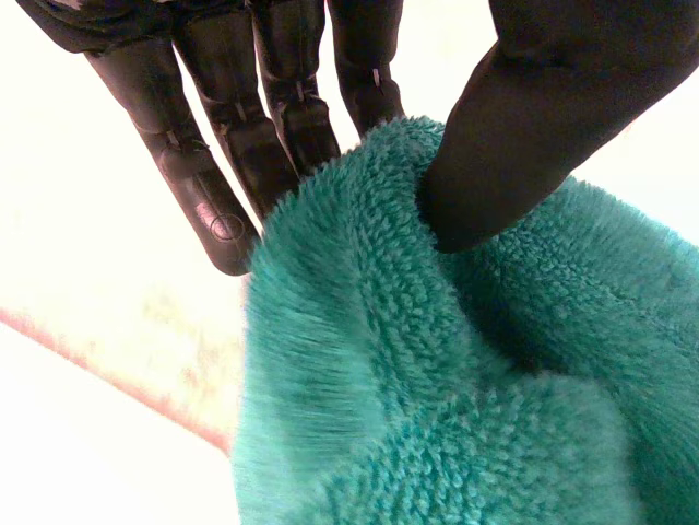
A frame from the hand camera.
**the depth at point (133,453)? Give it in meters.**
About 0.41 meters.

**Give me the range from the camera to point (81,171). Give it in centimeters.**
About 48 centimeters.

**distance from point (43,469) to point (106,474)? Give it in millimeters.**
About 48 millimeters.

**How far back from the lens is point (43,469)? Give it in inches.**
About 14 inches.

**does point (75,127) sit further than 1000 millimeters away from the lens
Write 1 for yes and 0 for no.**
0

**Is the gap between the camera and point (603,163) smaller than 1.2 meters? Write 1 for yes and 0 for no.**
1

